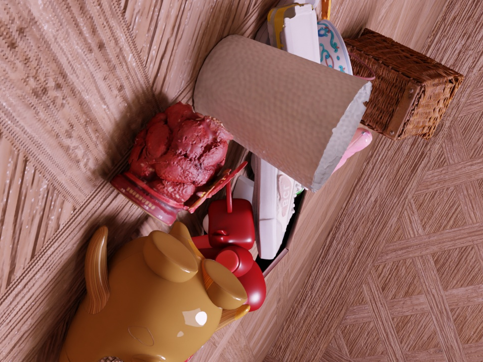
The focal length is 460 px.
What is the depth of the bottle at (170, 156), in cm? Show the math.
Opposite edges: (219, 121), (136, 204)
Physical size: about 11.5 cm
Size in pixels = sqrt((219 - 136)^2 + (204 - 121)^2) = 117 px
Distance = focal length * physical size / size in pixels = 460 * 11.5 / 117 = 45.2 cm
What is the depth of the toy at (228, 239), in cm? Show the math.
Opposite edges: (228, 183), (254, 310)
Physical size: about 19.0 cm
Size in pixels = sqrt((254 - 228)^2 + (310 - 183)^2) = 130 px
Distance = focal length * physical size / size in pixels = 460 * 19.0 / 130 = 67.2 cm
